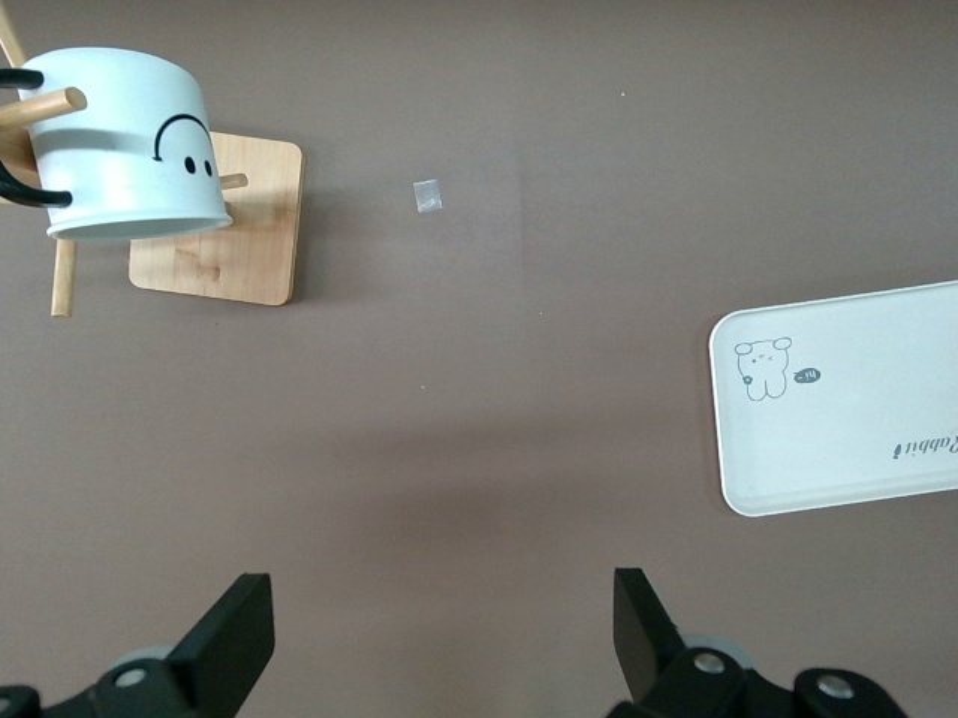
**Question:** Is the cup near 121,150 on the gripper's right or left side?
**Answer:** left

**Question:** Find the distance between the cup near 121,150 and the camera.
**Answer:** approx. 29.4 cm

**Question:** How much higher or lower than the tool line is the cup near 121,150, as seen by the wrist camera?
**Answer:** 16.0 cm up

